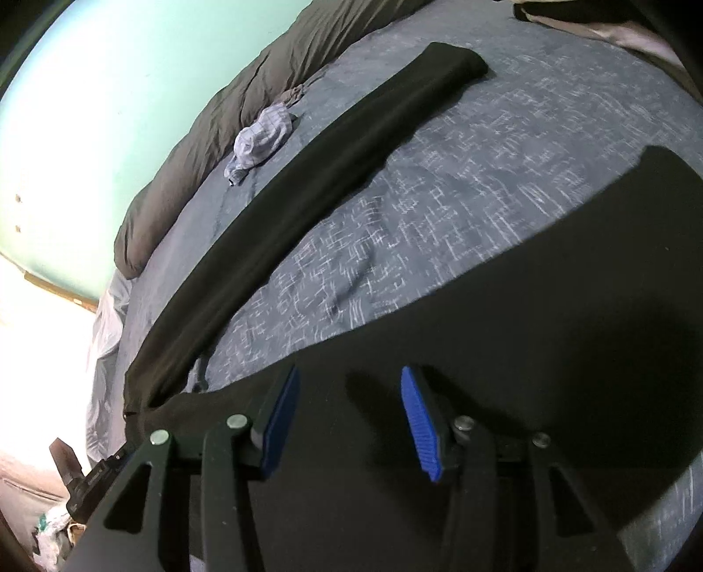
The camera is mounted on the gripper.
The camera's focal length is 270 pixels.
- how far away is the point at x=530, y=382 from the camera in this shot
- 8.9 cm
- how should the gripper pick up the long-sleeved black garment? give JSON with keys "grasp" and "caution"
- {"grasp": "pinch a fold of the fabric and lift slowly", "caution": "avoid pinching the sheet underneath along with it"}
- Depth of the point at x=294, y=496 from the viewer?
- 13.3 cm
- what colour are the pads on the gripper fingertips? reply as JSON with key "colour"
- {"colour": "blue"}
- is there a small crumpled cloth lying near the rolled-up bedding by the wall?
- Yes, there is.
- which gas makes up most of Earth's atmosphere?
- Nitrogen
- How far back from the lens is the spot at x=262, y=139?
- 40.3 cm
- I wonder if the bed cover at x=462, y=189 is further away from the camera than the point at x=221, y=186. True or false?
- false
